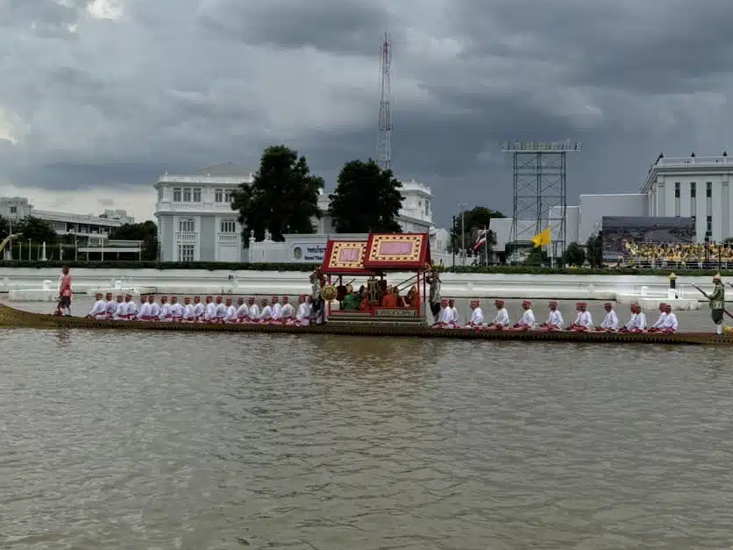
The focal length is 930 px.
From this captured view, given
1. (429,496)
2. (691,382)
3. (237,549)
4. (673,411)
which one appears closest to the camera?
(237,549)

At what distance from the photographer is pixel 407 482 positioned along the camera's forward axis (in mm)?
10866

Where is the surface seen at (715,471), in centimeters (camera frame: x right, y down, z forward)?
(426, 240, 1167)

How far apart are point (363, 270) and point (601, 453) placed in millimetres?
18609

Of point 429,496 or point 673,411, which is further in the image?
point 673,411

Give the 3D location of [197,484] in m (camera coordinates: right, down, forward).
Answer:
(-1.93, 2.39, 10.55)

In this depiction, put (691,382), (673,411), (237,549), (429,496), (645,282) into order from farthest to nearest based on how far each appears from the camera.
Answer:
(645,282) > (691,382) > (673,411) > (429,496) > (237,549)

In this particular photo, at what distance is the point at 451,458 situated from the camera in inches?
475

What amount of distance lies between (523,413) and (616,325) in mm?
15072

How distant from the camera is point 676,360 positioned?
2383 centimetres

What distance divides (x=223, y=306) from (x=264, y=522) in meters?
22.5

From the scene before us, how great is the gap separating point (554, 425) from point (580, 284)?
3748cm

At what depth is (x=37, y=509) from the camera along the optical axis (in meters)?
9.40

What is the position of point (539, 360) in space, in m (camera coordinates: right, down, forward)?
(4.35, 2.14, 23.71)

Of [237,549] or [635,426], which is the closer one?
[237,549]

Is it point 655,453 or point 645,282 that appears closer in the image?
point 655,453

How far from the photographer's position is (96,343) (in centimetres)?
2560

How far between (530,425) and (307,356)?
10059 millimetres

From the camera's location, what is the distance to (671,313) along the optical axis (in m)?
29.2

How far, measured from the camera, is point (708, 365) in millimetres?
22899

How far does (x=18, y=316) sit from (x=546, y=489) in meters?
23.2

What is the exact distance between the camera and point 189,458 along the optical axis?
1179 centimetres

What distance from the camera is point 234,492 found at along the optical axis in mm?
10279
